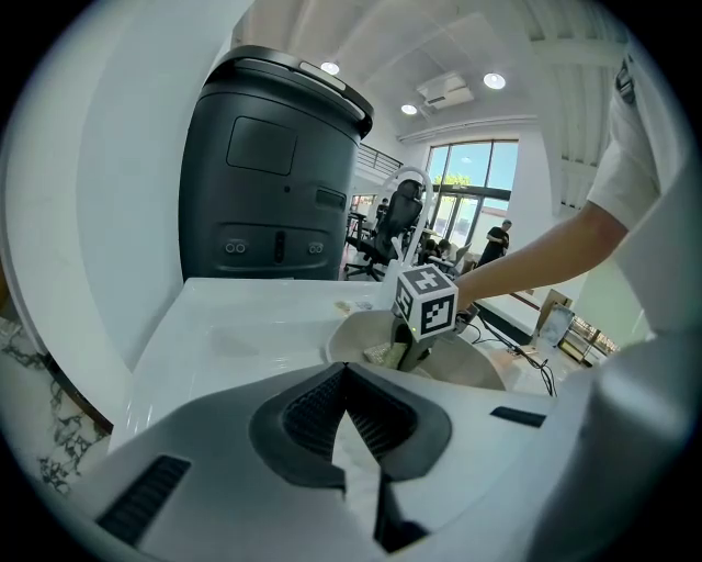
- Can you see the large dark bin-like appliance?
= yes
- Is it the case that the spot at pixel x=382, y=306 is closer to the camera than the spot at pixel x=340, y=217?
= yes
- Which is closer: the spot at pixel x=295, y=184, the spot at pixel x=372, y=238?
= spot at pixel x=295, y=184
